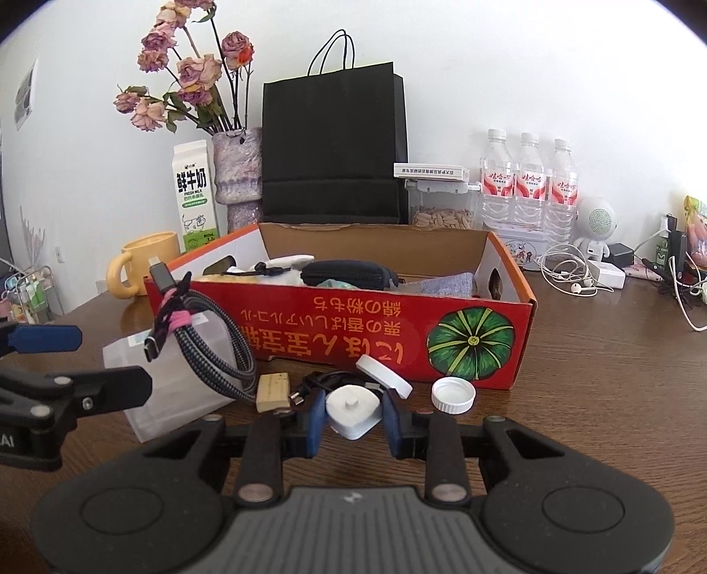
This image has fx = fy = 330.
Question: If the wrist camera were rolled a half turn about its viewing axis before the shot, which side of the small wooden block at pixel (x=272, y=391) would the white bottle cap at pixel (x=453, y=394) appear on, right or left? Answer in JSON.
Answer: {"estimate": "left"}

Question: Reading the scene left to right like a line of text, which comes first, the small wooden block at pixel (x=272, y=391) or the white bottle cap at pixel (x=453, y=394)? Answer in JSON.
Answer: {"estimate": "the small wooden block"}

